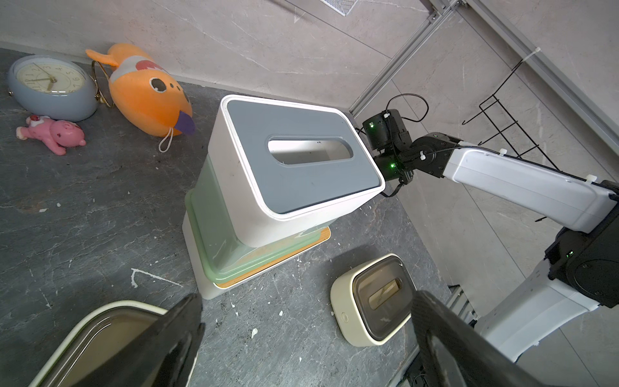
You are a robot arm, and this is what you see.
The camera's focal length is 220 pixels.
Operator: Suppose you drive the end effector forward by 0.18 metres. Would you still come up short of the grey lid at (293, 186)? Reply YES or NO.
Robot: NO
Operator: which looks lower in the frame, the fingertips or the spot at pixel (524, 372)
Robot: The spot at pixel (524, 372)
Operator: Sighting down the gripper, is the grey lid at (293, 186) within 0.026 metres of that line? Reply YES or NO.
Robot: YES
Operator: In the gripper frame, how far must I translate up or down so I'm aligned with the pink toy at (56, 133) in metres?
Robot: Up 0.012 metres
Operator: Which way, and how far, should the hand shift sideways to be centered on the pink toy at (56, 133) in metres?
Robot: Left 0.351 metres
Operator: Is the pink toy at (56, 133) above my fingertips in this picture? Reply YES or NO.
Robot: YES
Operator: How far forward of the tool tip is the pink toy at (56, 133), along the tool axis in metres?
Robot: 0.237 metres
